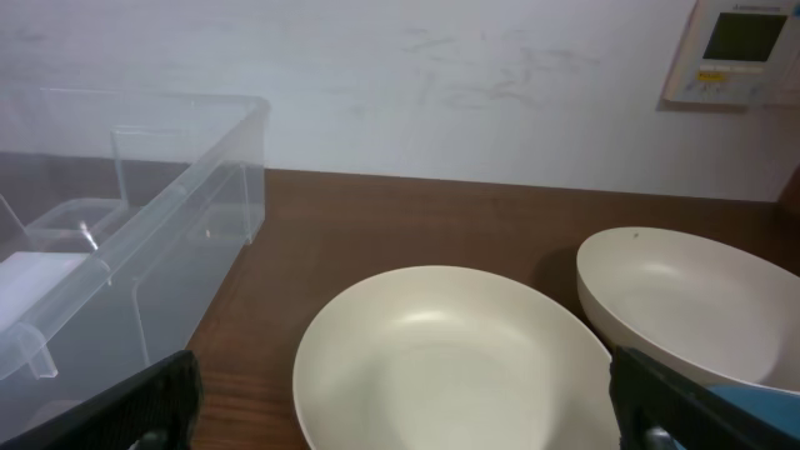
Input: Along the approach direction, how far must the gripper still advance to reach the pale plate at (448, 361)? Round it.
Output: 7 inches
Input: Which way is the pale plate at (448, 361) from the gripper, left or right?
Output: Right
